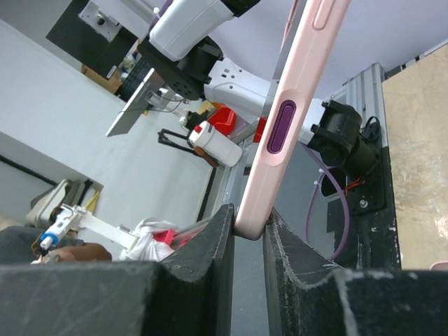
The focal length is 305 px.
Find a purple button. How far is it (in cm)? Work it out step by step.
Location: (279, 126)
Edge pixels: (272, 153), (290, 100)
Size in the image = √((290 − 272)² + (153 − 100)²) = 56 px
True size ≈ 1.9 cm
Distance from the camera = focal length × true size / size in the image = 305 × 1.9 / 56 = 10.3 cm
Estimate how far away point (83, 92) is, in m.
2.630
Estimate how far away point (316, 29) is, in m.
0.093
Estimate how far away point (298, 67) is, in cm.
9.7
